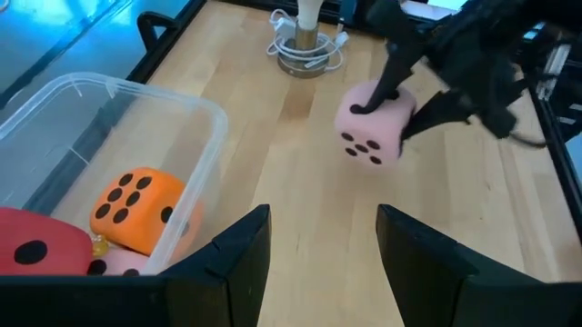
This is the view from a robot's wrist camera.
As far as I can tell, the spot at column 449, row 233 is 0.410 meters from the camera.
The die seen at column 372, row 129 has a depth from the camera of 0.350 meters.
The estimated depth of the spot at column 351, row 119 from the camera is 0.361 meters.
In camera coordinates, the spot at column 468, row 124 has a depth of 0.509 meters.
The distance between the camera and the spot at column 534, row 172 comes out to 0.485 meters.
